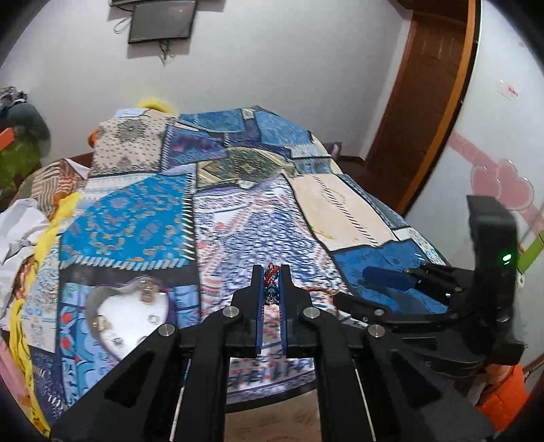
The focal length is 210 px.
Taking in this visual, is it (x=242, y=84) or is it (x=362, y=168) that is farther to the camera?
(x=362, y=168)

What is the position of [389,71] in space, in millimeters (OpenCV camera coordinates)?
(1204, -1526, 1504)

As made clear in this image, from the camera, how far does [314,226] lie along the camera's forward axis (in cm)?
29.7

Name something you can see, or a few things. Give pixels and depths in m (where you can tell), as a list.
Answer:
- brown wooden door (428, 101): 1.218 m
- dark flat screen (160, 20)

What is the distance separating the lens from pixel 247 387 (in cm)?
11.9

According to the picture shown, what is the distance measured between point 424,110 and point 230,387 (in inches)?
82.09

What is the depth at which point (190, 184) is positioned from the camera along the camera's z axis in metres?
0.400

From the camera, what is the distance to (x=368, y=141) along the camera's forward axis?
2.076 m

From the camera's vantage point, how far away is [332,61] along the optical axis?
1.305m

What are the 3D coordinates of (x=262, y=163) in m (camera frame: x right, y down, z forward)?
(-0.025, -0.141, 0.513)

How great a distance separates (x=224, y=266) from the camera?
232 mm

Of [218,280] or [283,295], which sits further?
[218,280]

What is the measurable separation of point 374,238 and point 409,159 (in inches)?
67.50

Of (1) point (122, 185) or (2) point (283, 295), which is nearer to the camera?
(2) point (283, 295)

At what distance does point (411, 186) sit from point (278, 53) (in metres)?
1.292

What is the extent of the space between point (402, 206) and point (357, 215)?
3.614ft

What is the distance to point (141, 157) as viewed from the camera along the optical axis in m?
0.460

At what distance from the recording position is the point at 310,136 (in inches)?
30.20
